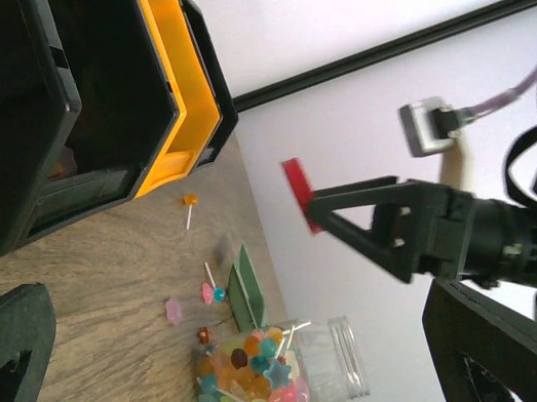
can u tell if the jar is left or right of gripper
right
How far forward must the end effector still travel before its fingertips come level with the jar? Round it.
0.14 metres
